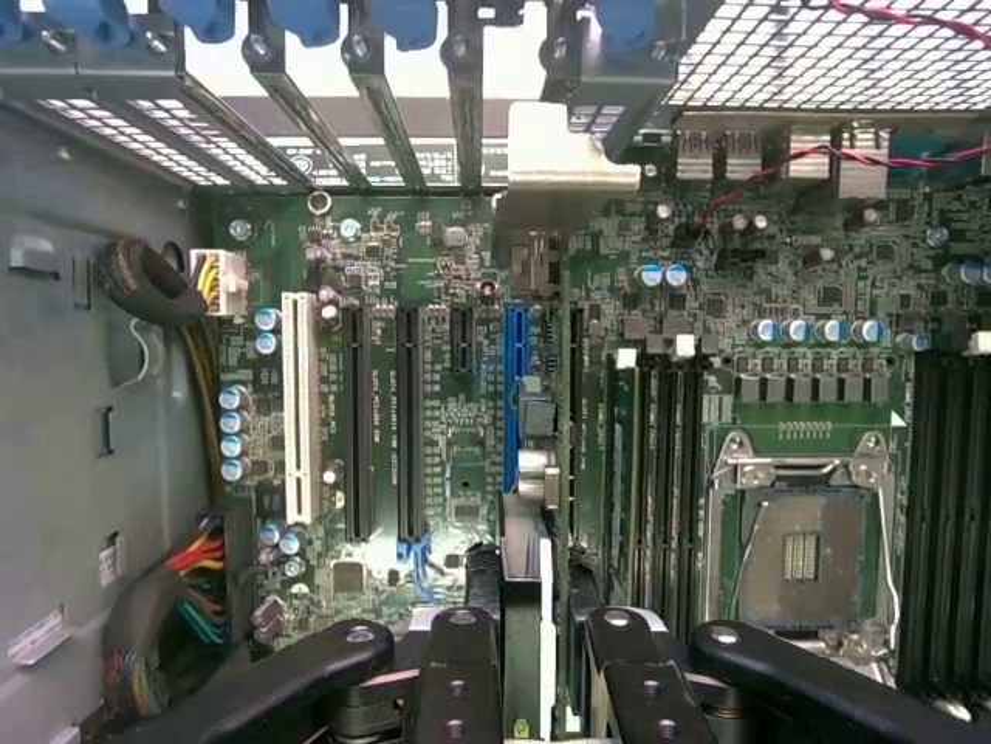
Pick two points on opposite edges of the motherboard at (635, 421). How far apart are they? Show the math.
Real size ≈ 27.0 cm
Endpoints: (224, 432), (913, 415)
Apparent size = √((913 − 224)² + (432 − 415)²) = 689 px
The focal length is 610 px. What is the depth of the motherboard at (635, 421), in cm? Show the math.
Distance = focal length × real size / apparent size = 610 × 27.0 / 689 = 23.9 cm
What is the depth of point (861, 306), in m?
0.24
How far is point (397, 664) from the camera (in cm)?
9.8
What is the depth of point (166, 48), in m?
0.12
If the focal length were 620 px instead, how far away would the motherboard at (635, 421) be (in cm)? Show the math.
Distance = focal length × real size / apparent size = 620 × 27.0 / 689 = 24.3 cm
